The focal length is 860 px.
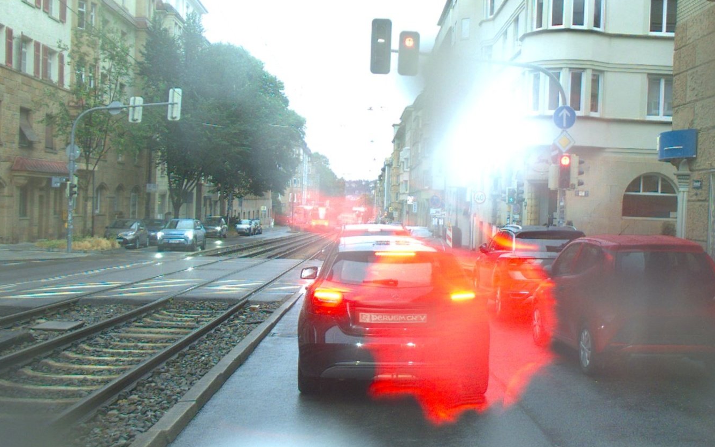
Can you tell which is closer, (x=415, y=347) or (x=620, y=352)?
(x=415, y=347)

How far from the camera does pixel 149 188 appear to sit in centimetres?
6412

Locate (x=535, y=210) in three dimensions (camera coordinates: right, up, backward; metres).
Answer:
(7.29, 0.50, -35.15)

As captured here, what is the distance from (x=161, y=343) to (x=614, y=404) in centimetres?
628

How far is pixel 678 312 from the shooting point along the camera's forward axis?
351 inches

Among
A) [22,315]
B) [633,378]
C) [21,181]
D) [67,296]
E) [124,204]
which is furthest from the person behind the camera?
[124,204]

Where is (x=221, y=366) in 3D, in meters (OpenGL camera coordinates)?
(-1.42, -1.43, -9.12)

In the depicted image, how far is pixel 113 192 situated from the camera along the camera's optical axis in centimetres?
5577

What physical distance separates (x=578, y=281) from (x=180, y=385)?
4559 mm

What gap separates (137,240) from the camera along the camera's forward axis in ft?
146

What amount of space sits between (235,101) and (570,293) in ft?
162

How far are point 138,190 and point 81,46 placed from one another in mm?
23853

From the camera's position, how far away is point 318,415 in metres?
7.48

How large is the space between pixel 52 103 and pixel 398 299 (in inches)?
1615

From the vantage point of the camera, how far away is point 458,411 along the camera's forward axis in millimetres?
7417

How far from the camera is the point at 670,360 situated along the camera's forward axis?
351 inches

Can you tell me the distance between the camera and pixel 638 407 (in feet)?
29.3

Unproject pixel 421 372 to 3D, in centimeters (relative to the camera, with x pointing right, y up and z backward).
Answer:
(56, -124, -749)

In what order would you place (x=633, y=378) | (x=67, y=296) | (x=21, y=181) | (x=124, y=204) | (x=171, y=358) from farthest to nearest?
(x=124, y=204) > (x=21, y=181) > (x=67, y=296) > (x=171, y=358) > (x=633, y=378)

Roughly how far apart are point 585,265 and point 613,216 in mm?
25728

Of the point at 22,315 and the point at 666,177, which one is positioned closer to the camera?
the point at 22,315

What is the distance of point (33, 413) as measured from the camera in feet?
25.0

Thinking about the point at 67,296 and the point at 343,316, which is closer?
the point at 343,316
